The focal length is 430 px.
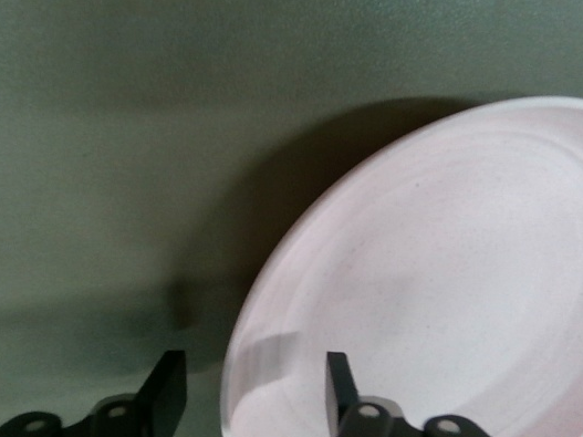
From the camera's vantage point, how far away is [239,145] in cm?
13.6

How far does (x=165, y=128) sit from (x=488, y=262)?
14.1 cm

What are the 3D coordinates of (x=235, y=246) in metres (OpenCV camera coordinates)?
(-0.020, 0.010, 0.150)

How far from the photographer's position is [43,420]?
108 millimetres

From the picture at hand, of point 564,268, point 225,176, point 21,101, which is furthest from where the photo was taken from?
point 564,268

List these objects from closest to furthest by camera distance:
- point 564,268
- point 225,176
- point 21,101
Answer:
point 21,101, point 225,176, point 564,268

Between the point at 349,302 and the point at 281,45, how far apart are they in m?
0.097

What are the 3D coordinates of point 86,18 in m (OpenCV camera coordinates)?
(-0.053, -0.052, 0.111)

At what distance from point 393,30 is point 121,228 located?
10.6 cm

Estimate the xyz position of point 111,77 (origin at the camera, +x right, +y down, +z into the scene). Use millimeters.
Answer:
(-50, -39, 118)

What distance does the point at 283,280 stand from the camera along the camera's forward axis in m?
0.149

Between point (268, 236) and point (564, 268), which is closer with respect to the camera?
point (268, 236)

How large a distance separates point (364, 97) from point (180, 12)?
0.203ft

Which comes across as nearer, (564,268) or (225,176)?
(225,176)

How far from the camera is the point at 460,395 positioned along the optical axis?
21.2 centimetres

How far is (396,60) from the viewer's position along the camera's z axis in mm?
140

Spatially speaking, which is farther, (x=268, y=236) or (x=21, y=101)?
(x=268, y=236)

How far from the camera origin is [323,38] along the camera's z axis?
13.0cm

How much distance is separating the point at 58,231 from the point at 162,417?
0.066 metres

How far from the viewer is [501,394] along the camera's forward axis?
217 mm

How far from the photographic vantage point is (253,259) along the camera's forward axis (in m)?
0.155

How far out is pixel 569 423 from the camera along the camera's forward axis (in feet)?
0.702

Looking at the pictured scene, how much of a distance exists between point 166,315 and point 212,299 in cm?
1.8
